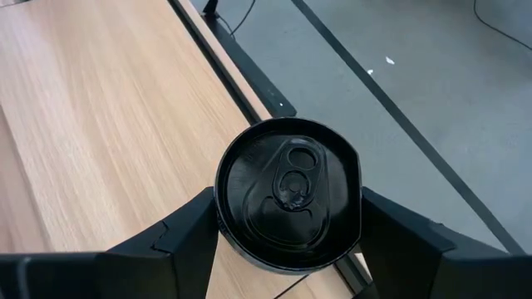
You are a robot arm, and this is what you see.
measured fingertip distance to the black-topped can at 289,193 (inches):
0.8
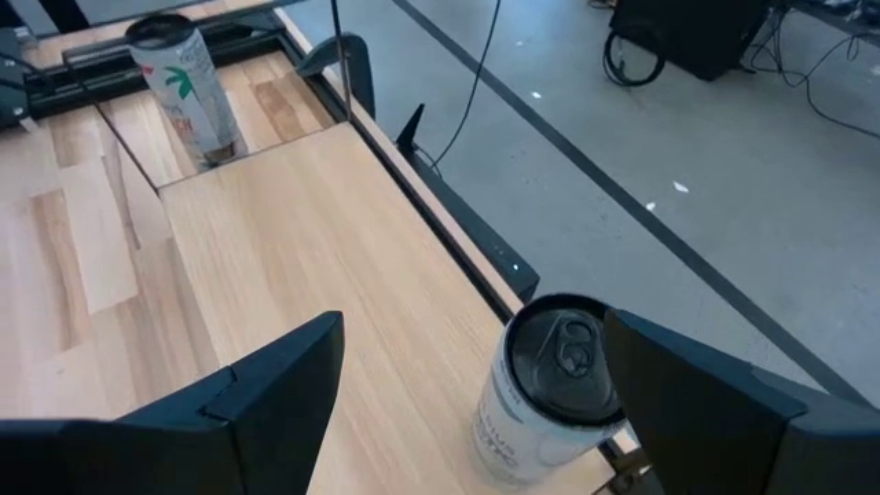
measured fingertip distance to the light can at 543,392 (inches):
2.6
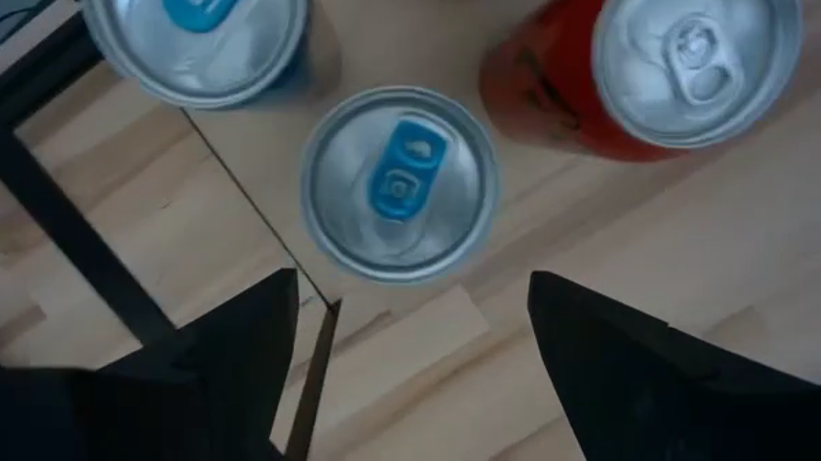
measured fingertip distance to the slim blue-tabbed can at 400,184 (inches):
1.1
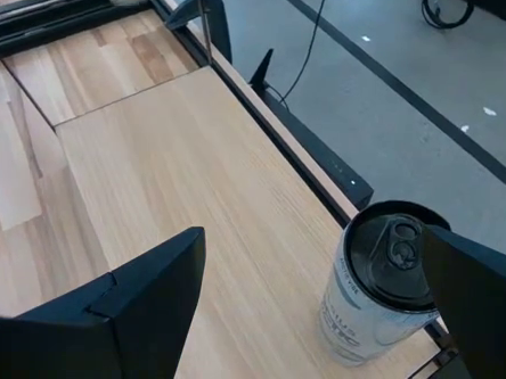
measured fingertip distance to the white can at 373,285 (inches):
2.5
